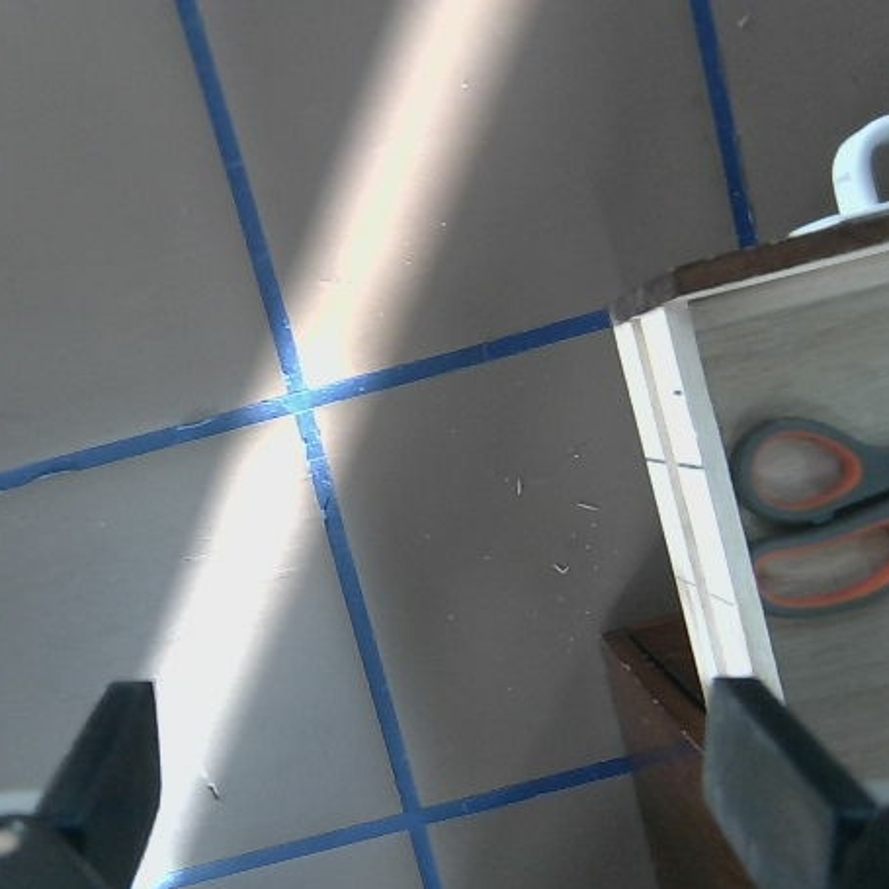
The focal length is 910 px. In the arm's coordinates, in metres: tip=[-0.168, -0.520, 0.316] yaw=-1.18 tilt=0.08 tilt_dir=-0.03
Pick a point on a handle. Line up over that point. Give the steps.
Handle: at (831, 567)
Going straight down, the gripper lands at: (385, 459)
Error right in the image: about 0.167 m
Error up in the image: about -0.028 m
Image right, in the arm's axes = (cos(yaw), sin(yaw)) = (cos(-1.18), sin(-1.18)) = (0.381, -0.925)
Image up, in the arm's axes = (-sin(yaw), cos(yaw)) = (0.925, 0.381)
Move = error right * image right + error up * image up = 0.167 * (0.381, -0.925) + (-0.028) * (0.925, 0.381) = (0.038, -0.165) m
Target = tip + move = (-0.168, -0.520) + (0.038, -0.165) = (-0.130, -0.685) m
Length of the move = sqrt(0.038^2 + (-0.165)^2) = 0.169 m
Lined up before the move (within 0.02 m)? 0.169 >= 0.02, so no
